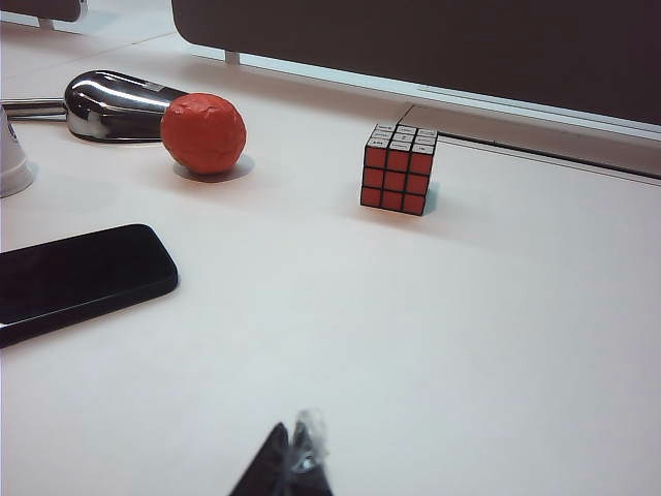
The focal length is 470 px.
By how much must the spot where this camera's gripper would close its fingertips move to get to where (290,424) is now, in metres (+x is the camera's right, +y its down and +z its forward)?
(-0.014, 0.053, 0.143)

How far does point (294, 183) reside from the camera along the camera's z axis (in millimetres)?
450

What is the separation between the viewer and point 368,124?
58.9 cm

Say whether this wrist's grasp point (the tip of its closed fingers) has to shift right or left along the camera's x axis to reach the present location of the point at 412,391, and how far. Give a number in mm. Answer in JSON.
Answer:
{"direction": "right", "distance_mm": 51}

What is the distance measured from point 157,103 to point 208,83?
0.190m

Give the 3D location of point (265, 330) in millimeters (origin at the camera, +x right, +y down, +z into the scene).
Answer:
(-44, 52, 291)

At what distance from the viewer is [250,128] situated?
555 mm

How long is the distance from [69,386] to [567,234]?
0.384 meters

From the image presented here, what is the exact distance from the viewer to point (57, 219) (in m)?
0.374

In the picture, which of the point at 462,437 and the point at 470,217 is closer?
the point at 462,437

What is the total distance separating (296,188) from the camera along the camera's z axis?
0.442 meters

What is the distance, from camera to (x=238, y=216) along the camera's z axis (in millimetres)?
396

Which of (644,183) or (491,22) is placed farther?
(491,22)

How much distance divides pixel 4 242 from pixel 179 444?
0.229 metres

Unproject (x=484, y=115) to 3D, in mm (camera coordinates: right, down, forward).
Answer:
(203, -180, 646)

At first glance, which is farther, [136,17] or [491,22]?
[136,17]

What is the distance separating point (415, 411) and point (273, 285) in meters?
0.130

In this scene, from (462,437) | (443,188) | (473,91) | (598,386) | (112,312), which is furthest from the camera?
(473,91)

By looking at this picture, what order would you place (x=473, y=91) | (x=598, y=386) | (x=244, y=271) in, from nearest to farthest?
1. (x=598, y=386)
2. (x=244, y=271)
3. (x=473, y=91)

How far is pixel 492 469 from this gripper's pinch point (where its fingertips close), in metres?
0.170

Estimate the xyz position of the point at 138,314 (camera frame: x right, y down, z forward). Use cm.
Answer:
(-12.3, 4.3, 29.4)

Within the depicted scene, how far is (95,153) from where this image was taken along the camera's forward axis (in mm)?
474

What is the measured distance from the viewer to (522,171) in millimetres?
506

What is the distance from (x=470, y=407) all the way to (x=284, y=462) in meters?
0.187

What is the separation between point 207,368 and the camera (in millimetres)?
264

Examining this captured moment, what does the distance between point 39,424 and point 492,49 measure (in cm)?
62.3

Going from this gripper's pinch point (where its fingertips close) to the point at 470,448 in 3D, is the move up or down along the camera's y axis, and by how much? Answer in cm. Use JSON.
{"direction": "down", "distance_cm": 6.3}
